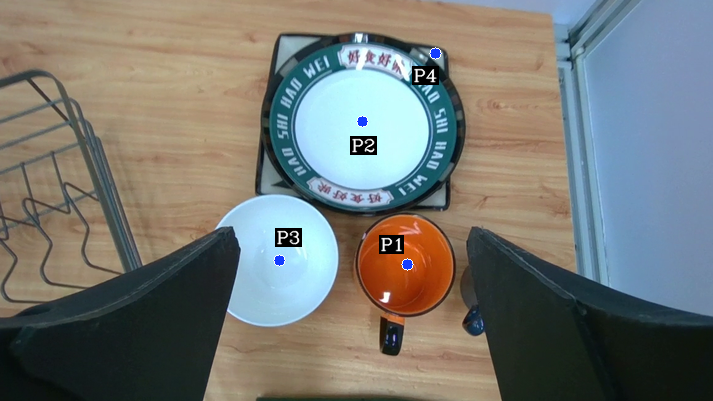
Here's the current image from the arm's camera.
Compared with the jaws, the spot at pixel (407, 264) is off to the right.
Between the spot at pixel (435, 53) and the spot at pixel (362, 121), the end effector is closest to the spot at pixel (362, 121).
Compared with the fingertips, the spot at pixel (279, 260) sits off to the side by 7cm to the left.
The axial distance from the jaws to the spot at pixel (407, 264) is 12cm.
